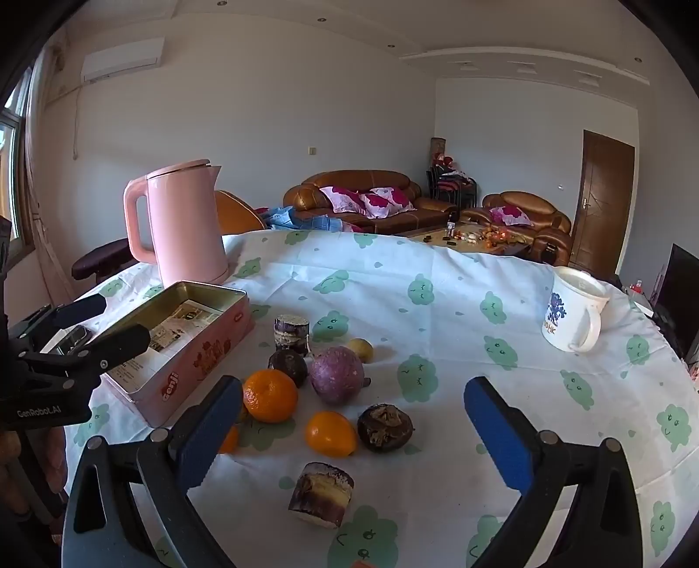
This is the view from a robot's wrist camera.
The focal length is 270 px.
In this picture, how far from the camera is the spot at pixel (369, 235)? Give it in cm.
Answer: 48.2 cm
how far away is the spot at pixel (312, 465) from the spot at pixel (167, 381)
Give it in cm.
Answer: 15.8 cm
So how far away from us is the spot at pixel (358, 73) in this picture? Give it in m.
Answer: 2.546 m
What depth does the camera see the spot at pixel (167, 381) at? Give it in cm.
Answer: 19.9 cm
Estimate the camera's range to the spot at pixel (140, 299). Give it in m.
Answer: 0.387 m
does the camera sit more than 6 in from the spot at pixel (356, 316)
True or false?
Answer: true
